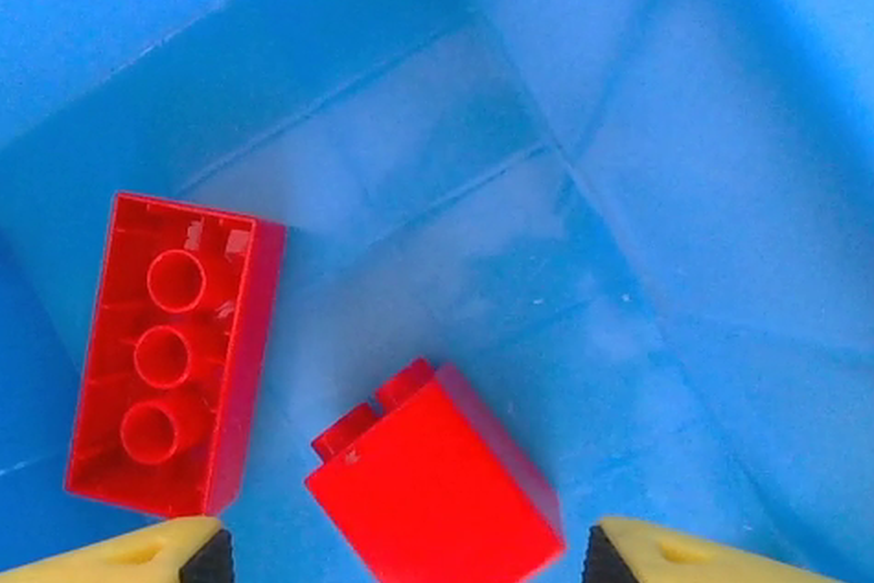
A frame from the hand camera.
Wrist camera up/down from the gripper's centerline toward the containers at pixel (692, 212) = up
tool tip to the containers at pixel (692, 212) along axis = 1.8 centimeters
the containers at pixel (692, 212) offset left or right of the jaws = 3.6 centimeters right
